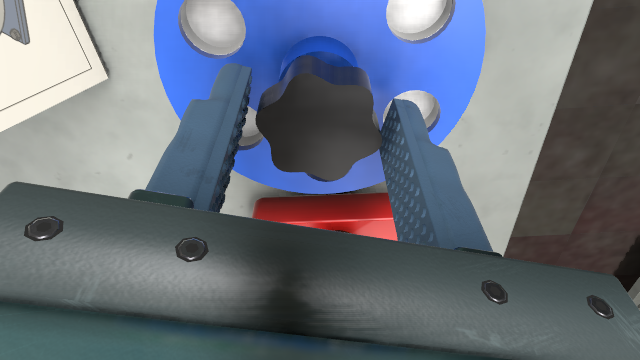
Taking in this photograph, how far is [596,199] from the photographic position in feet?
4.855

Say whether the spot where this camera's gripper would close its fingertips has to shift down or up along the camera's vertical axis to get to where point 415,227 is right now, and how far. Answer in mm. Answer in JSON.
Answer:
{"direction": "down", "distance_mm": 41}

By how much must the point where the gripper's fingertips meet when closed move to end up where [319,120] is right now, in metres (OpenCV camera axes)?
(0.000, 0.008, -0.017)

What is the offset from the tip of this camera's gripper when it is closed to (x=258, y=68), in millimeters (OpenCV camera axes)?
(-26, -20, 19)

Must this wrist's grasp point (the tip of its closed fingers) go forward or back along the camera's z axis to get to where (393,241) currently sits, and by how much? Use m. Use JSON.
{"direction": "back", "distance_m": 0.079}

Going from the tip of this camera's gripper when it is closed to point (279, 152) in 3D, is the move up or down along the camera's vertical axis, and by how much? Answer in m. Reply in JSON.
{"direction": "down", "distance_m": 0.019}

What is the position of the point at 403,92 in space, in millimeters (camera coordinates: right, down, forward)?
(38, -39, 177)

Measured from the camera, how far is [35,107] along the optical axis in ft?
0.672

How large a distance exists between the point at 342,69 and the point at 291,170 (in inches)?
1.61

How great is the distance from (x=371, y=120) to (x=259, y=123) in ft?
0.125

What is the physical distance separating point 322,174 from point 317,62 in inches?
1.61

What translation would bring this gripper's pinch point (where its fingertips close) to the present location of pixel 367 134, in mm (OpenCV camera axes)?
(17, 13, -14)

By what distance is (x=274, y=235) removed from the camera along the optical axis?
65 mm

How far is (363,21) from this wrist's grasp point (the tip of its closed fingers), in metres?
0.040

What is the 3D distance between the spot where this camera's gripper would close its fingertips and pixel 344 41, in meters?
0.033

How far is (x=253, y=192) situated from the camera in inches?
11.86

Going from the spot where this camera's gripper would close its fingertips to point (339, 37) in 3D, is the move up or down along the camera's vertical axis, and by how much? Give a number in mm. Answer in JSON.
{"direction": "up", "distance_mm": 30}

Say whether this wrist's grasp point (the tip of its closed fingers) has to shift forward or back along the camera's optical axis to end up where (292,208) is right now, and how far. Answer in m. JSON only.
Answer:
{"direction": "forward", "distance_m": 0.140}

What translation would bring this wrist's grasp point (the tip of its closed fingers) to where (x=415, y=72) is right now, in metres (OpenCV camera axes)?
(0.042, -0.018, 0.021)

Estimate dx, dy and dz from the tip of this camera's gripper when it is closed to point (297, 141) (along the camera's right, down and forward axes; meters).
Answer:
(-0.007, 0.015, -0.012)
